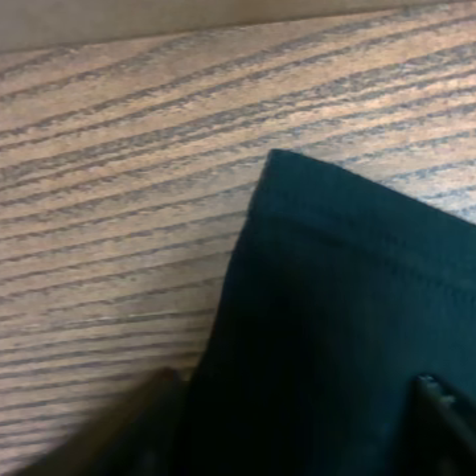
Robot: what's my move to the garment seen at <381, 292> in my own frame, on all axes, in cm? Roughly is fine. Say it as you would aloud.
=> two centimetres right / two centimetres up / two centimetres forward
